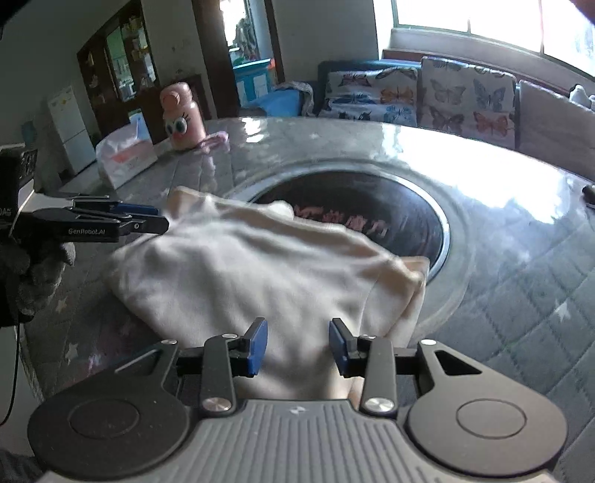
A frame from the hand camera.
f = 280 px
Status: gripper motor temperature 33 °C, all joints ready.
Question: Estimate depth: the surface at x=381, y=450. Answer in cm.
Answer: 4.2

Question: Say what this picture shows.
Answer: A gripper's open jaws face a crumpled pale cloth on a table in a living room, with another gripper reaching in from the left.

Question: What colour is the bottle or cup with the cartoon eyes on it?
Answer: It is pink.

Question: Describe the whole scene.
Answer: A pale cloth lies crumpled on a table with a quilted-looking grey cover and a dark round panel in the middle, while one gripper is in the foreground and another reaches in from the left. A tissue pack and a pink container with cartoon eyes stand towards the back left of the table. Behind it are a sofa with butterfly-patterned cushions, a bright window and a dark wooden cabinet.

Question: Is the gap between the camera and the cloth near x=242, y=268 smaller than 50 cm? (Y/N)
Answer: Y

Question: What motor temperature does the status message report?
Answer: 33 °C

